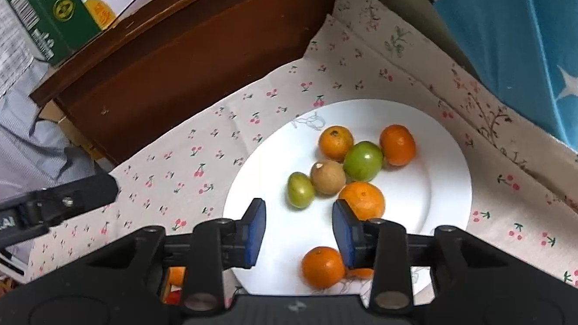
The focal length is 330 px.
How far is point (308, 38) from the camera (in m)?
0.424
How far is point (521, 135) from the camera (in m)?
0.164
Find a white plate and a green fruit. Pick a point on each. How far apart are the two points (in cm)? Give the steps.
White plate: at (427, 194), depth: about 22.7 cm
Green fruit: at (362, 162), depth: about 24.6 cm
Offset in the image plane: about 5.3 cm
Depth offset = 24.6 - 22.7 = 1.9 cm
Total distance = sqrt(offset in the image plane^2 + depth offset^2) = sqrt(5.3^2 + 1.9^2) = 5.6 cm
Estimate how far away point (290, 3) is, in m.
0.388
